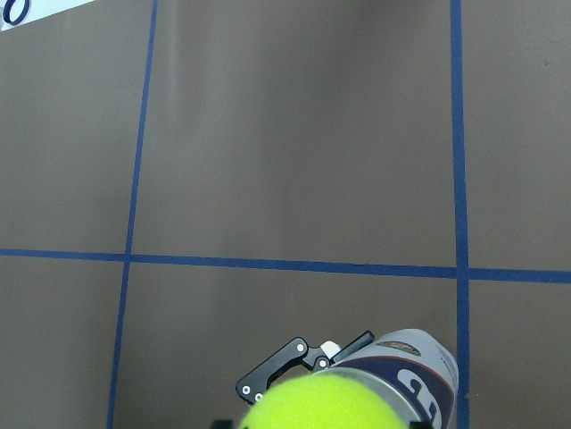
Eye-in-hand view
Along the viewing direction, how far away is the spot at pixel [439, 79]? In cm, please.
around 40.1 centimeters
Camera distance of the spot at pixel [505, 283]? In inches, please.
around 13.8 inches
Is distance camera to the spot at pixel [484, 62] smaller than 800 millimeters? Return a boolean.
true
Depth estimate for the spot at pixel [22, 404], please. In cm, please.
around 57.9 centimeters
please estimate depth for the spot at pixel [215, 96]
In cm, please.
around 51.7 centimeters
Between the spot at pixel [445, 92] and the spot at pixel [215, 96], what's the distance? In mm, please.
around 272 millimeters
